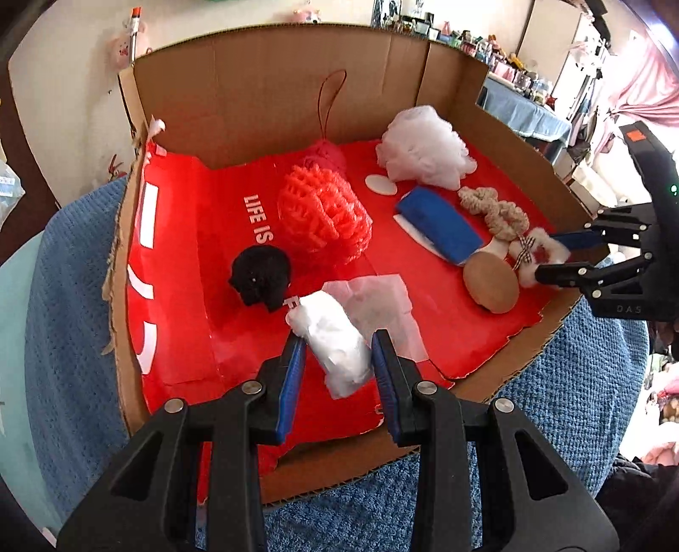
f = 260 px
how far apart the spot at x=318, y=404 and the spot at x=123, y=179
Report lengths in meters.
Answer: about 0.318 m
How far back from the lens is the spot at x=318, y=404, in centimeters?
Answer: about 12.5 cm
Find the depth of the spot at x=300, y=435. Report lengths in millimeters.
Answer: about 111 mm
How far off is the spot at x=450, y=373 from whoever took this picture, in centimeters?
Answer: about 13.8 cm
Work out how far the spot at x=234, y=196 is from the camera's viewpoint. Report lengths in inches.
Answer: about 8.2 in
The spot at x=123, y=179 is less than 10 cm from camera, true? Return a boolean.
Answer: false
